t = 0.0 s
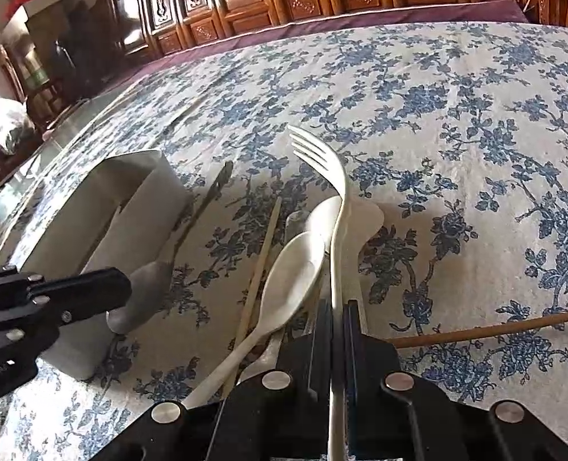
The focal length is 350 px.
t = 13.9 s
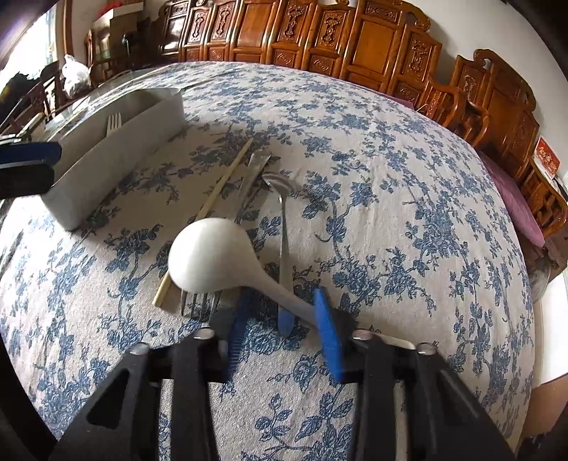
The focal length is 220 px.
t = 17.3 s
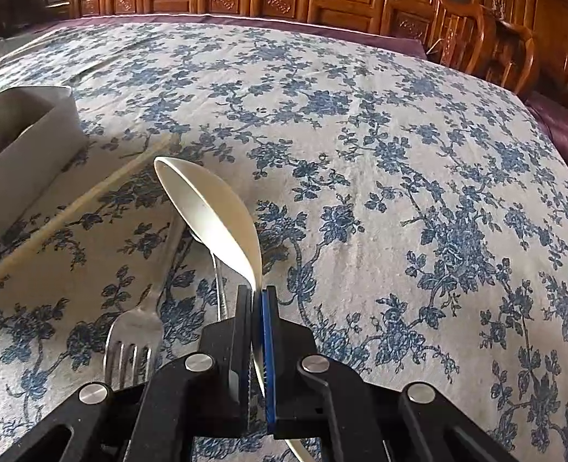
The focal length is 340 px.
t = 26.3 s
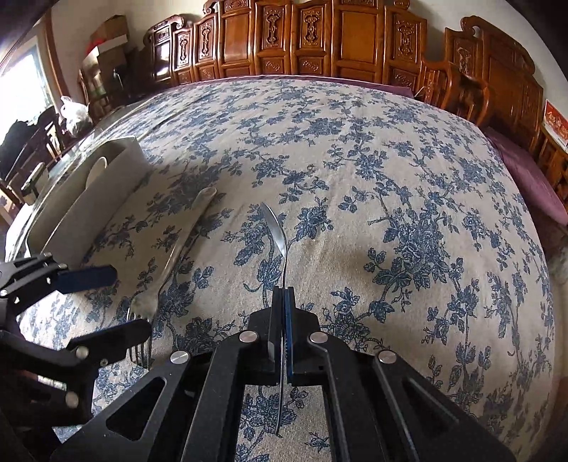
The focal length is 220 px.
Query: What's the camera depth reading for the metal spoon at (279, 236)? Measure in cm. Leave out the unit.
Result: 17.0
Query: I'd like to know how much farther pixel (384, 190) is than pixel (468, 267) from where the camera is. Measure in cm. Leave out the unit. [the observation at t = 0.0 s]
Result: 6.5
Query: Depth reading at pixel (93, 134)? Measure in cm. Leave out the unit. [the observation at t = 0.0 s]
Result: 63.3
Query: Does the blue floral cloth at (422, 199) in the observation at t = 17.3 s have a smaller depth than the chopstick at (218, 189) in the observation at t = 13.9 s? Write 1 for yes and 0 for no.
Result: 0
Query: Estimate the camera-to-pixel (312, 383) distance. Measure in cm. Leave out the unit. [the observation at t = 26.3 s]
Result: 6.5
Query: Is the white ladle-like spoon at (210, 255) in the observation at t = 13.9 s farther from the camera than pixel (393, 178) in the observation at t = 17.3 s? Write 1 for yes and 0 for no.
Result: 0
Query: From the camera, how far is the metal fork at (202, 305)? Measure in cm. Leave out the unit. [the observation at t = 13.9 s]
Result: 12.4
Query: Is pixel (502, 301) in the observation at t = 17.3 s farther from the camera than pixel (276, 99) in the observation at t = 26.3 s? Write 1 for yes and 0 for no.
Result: 0
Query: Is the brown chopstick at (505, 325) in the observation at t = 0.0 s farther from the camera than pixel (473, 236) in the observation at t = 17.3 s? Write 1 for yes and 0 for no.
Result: 0
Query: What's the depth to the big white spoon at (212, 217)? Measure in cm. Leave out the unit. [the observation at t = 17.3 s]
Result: 13.8
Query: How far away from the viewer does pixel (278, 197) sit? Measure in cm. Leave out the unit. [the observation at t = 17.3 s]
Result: 24.0
